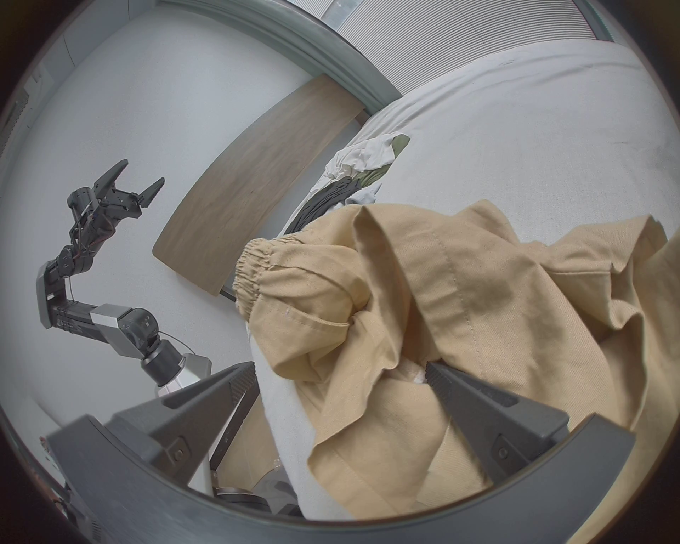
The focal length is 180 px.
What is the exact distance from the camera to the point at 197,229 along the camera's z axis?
70.5 cm

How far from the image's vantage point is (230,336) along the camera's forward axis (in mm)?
894

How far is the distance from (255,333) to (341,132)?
1313 millimetres

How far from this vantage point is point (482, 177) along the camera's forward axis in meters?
0.162

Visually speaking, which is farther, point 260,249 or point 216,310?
point 216,310

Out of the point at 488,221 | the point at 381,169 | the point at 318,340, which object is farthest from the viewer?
the point at 381,169

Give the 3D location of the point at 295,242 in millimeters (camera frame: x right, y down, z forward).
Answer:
(-37, -27, 153)

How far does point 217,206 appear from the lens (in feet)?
2.404

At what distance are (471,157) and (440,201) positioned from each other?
0.282ft

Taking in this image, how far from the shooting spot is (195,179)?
70.9cm

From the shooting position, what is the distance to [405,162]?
31.3 cm

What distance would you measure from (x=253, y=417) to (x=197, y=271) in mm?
993

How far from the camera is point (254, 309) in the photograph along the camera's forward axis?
13.3 cm

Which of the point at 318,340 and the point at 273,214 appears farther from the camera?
the point at 273,214

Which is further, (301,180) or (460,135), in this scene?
(301,180)

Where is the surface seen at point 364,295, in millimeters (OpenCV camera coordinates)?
(20, 18, 144)

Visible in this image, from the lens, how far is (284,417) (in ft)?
0.644

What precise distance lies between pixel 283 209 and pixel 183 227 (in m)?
0.499

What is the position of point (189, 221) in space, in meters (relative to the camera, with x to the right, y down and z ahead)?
(-0.688, -0.238, 0.683)

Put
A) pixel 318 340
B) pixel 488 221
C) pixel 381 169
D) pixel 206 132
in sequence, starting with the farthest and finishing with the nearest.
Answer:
pixel 206 132
pixel 381 169
pixel 318 340
pixel 488 221

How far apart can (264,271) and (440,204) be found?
0.671ft

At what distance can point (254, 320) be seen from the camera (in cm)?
13.5

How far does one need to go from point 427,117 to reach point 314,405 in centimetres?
61.7
